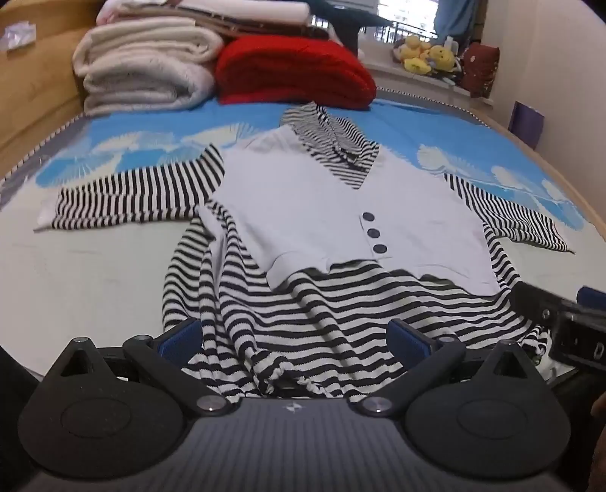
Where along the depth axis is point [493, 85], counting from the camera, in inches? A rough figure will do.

47 inches

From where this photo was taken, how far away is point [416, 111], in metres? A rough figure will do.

1.20 metres

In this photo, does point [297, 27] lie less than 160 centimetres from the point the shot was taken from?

yes

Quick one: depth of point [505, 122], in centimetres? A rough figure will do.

123 centimetres

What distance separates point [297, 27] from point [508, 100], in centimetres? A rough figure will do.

130 centimetres

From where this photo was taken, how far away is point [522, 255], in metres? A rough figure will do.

0.41 metres

